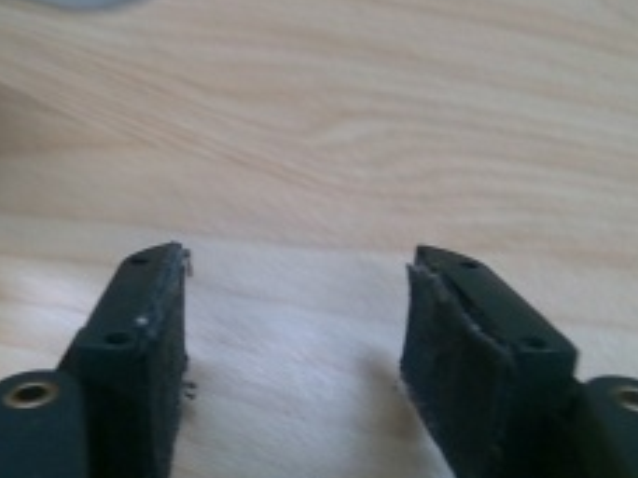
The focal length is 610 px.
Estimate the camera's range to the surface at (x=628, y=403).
0.068 m

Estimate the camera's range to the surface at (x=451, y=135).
0.150 m

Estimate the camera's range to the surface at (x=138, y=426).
0.067 m

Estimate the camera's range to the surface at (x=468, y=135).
0.151 m

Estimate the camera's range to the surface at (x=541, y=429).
0.071 m

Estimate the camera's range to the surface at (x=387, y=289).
0.125 m

